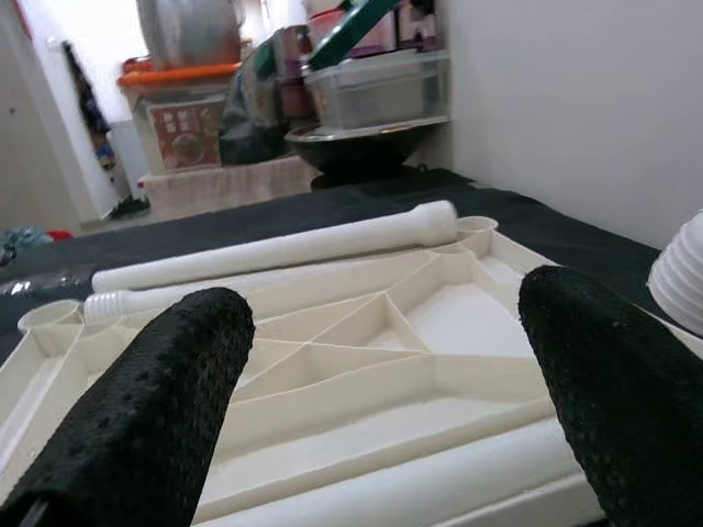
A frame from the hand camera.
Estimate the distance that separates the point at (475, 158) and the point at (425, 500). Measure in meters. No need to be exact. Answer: 0.72 m
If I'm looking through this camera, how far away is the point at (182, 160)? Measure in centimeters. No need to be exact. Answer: Roughly 117 cm.
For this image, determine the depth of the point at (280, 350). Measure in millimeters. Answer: Roughly 335 mm.
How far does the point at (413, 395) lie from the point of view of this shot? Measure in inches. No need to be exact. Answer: 12 in from the camera.
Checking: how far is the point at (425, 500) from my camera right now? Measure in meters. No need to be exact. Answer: It's about 0.19 m away.
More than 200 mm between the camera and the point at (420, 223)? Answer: Yep
